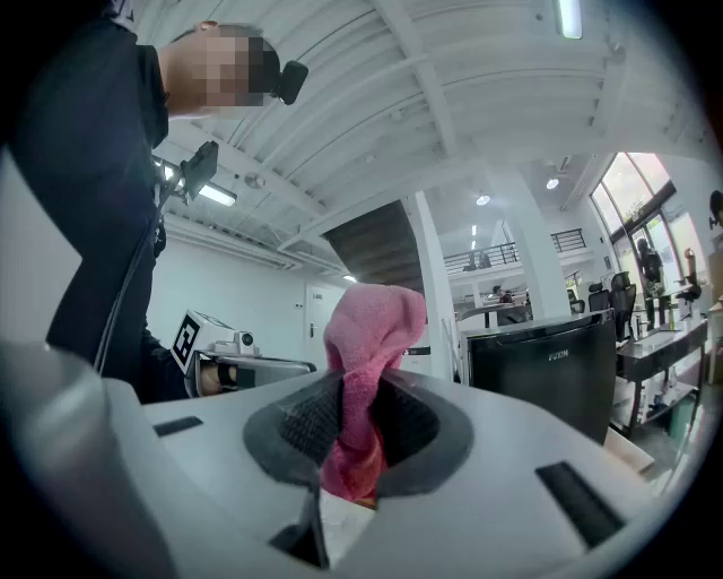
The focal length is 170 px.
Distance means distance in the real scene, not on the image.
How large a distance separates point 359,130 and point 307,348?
12.568 ft

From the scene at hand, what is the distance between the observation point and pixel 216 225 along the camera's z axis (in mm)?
2226

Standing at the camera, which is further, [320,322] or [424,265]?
[320,322]

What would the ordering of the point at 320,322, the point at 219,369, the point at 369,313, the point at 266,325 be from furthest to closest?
the point at 320,322
the point at 266,325
the point at 219,369
the point at 369,313

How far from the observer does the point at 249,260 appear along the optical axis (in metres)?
2.813

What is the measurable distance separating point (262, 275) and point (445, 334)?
3133 millimetres

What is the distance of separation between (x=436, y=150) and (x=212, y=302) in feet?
11.659

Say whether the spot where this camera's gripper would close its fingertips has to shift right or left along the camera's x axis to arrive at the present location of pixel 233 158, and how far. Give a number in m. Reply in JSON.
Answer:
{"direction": "left", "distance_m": 1.205}

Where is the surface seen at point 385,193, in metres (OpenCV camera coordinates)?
(0.303, -1.013, 1.745)

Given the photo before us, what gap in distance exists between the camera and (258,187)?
133.3 centimetres

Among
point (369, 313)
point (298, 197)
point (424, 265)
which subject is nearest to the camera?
point (369, 313)

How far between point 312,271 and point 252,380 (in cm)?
415.3

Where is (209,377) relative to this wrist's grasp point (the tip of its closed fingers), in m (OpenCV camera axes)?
(-0.168, 0.055, 0.041)

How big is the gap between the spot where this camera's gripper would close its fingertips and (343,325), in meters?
0.027

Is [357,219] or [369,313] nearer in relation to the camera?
[369,313]

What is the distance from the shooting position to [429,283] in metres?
1.503

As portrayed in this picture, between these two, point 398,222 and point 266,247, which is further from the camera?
point 266,247

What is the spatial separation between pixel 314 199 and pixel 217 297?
2121 millimetres

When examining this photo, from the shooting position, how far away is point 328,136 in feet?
4.179

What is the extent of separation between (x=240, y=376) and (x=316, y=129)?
1.845 meters

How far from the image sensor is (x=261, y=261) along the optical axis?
291.5 centimetres

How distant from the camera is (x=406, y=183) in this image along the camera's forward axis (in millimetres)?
1596

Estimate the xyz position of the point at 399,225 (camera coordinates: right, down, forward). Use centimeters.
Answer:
(58.1, -84.9, 231.1)

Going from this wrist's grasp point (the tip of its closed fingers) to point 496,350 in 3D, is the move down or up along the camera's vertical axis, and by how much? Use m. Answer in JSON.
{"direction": "down", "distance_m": 0.096}

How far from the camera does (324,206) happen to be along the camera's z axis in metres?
2.248

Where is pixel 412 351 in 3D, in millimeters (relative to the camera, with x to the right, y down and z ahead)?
(713, 858, 2094)

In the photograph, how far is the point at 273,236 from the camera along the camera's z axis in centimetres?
280.8
